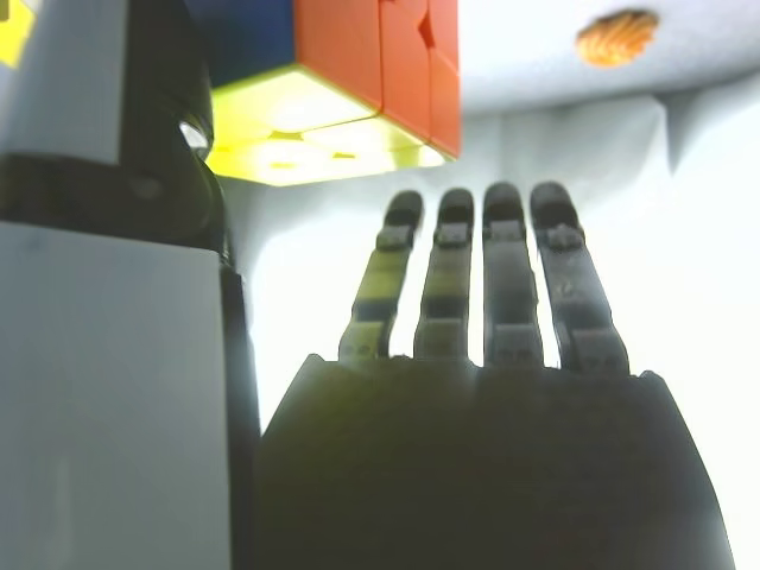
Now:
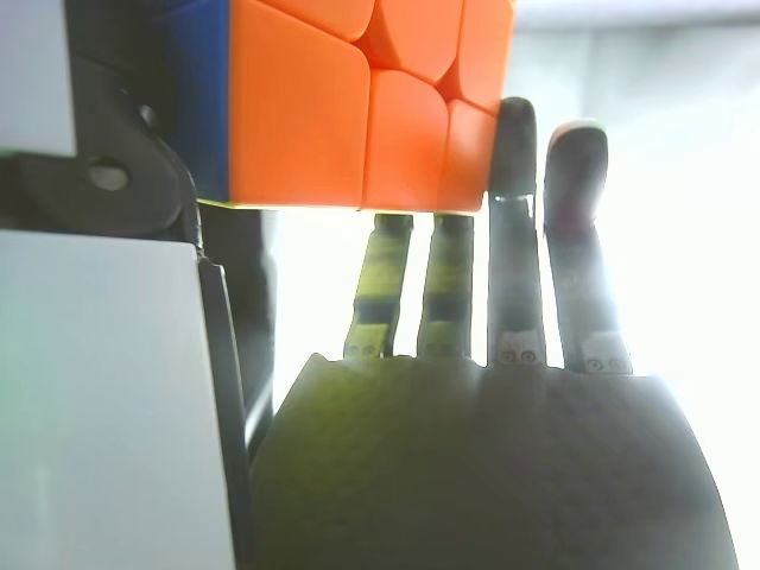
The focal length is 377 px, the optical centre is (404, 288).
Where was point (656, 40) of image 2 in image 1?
[555, 121]
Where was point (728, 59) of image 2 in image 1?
[617, 134]
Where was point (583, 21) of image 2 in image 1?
[492, 109]
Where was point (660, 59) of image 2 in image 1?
[561, 137]
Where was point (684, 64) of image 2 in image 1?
[581, 140]
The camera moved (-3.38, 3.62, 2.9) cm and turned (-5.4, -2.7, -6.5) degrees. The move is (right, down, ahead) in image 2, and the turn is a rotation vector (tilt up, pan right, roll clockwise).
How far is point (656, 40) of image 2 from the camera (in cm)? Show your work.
In image 1: (555, 121)
Lens distortion: too large to triangulate
Depth by eye ≈ 31.3 cm
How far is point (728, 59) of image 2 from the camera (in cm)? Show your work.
In image 1: (617, 134)
Lens distortion: too large to triangulate
Depth by eye ≈ 29.0 cm
